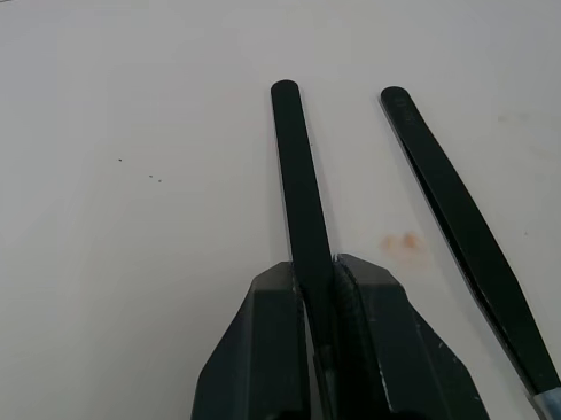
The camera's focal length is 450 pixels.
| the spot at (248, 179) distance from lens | 11.8 cm |
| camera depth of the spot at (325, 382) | 8.5 cm |
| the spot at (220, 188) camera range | 11.7 cm |
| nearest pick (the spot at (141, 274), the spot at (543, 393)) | the spot at (543, 393) |
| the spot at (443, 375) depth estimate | 6.3 cm |
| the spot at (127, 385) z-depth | 8.8 cm |
